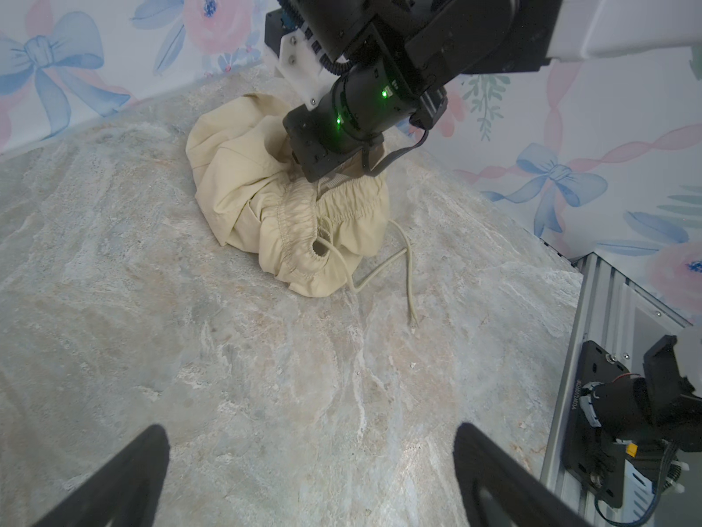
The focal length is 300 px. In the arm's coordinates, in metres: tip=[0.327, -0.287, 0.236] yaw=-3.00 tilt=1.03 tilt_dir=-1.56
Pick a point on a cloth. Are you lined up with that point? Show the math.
Cloth: at (266, 213)
Where the gripper would land if lowered straight down: (258, 454)
Error right in the image ≈ -0.014 m (measured parallel to the ground, though from here the point appears right of the landing spot)
Error up in the image ≈ 0.219 m
Image right, in the arm's axes = (cos(yaw), sin(yaw)) = (cos(-3.00), sin(-3.00)) = (-0.990, -0.141)
Image up, in the arm's axes = (-sin(yaw), cos(yaw)) = (0.141, -0.990)
Move = error right * image right + error up * image up = -0.014 * (-0.990, -0.141) + 0.219 * (0.141, -0.990) = (0.045, -0.215) m
New position = tip + move = (0.327, -0.287) + (0.045, -0.215) = (0.372, -0.502) m
Length of the move = sqrt(0.045^2 + (-0.215)^2) = 0.220 m
Lined up (within 0.02 m)? 0.220 >= 0.02, so no
